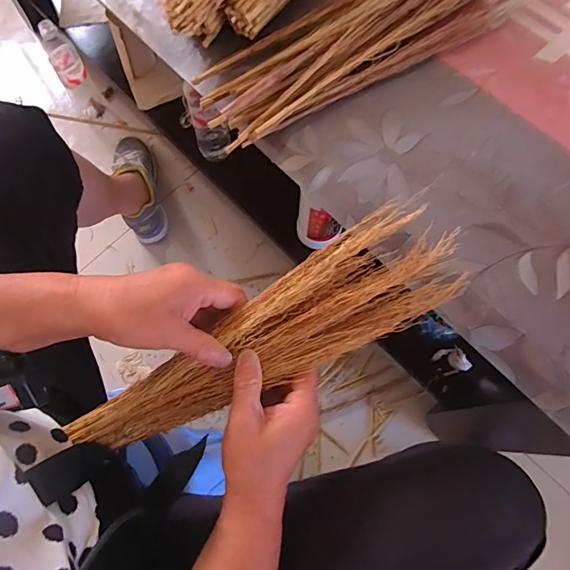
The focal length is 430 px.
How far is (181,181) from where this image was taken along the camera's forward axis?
96.4 centimetres

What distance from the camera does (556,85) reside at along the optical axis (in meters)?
0.449

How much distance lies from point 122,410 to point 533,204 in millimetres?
395

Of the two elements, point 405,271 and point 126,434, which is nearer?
point 405,271

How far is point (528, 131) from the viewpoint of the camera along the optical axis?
1.414ft

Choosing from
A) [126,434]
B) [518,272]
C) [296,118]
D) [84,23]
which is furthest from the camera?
[84,23]

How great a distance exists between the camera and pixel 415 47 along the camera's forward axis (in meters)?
0.446

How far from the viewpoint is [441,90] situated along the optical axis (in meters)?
0.441

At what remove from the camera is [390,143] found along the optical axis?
1.394 ft

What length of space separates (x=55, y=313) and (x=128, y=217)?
23.72 inches

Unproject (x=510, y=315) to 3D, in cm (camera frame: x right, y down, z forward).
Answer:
(18.1, 2.7, 36.9)

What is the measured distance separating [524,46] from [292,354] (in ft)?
1.267

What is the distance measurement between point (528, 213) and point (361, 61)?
0.206 meters

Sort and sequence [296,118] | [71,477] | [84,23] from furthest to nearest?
1. [84,23]
2. [296,118]
3. [71,477]

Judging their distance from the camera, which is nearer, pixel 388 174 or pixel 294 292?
pixel 294 292

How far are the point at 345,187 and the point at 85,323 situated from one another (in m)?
0.256

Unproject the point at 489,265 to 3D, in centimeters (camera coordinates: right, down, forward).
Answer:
(16.9, -1.4, 38.4)

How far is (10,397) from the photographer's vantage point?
297 millimetres

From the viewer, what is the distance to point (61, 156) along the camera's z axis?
1.718ft

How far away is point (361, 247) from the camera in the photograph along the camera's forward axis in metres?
0.307

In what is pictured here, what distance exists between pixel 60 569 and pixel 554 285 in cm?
41.9

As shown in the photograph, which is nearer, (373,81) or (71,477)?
(71,477)

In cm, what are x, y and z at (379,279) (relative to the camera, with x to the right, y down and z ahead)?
(6.4, -0.2, 30.7)
